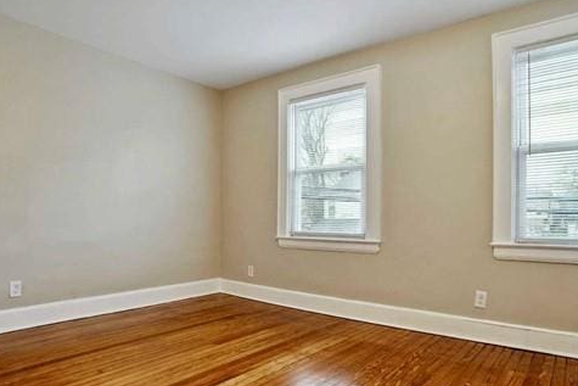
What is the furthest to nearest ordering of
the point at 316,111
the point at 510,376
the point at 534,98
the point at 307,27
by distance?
the point at 316,111 > the point at 307,27 > the point at 534,98 > the point at 510,376

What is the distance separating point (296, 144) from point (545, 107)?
2.32 metres

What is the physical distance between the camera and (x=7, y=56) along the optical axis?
318 cm

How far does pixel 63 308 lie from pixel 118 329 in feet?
2.06

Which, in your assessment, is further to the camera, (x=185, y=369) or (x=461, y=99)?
(x=461, y=99)

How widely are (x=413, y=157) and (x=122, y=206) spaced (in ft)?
9.32

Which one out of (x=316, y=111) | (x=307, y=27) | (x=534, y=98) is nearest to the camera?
(x=534, y=98)

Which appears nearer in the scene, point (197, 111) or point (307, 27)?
point (307, 27)

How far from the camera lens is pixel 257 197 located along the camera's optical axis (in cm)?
449

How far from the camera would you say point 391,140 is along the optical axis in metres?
3.42

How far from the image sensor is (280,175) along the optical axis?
4.27 meters

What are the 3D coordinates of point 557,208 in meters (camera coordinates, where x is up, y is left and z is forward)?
(-0.11, -1.89, 2.64)

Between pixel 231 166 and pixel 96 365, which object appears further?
pixel 231 166

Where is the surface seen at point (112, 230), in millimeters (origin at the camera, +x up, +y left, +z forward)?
(-377, 1732, 3777)

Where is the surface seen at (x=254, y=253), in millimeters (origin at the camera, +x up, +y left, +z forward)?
(-720, 397, 4457)

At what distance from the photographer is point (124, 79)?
12.9 ft

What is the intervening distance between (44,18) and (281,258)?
9.91 feet

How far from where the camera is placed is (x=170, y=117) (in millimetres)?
4360

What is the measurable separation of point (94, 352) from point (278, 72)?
320 centimetres

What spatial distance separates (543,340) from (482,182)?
47.3 inches

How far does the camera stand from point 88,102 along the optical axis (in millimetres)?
3651

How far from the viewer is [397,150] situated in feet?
11.1

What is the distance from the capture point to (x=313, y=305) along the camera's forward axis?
12.6 feet
